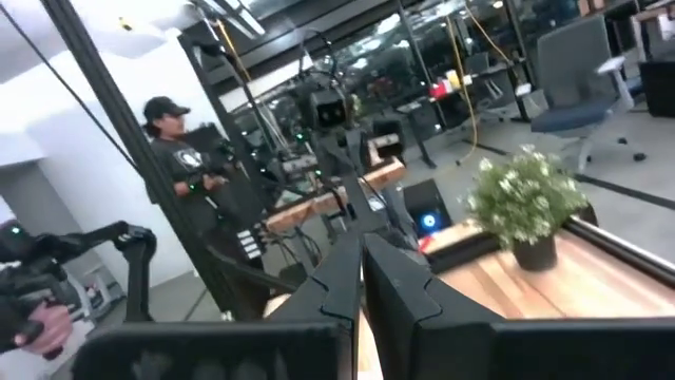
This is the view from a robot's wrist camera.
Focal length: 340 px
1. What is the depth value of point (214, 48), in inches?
83.7
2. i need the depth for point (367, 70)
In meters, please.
4.483
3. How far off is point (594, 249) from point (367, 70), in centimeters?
421.2
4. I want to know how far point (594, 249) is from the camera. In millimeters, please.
603
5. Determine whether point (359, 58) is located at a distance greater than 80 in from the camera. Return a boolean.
true
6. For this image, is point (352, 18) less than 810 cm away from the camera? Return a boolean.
true
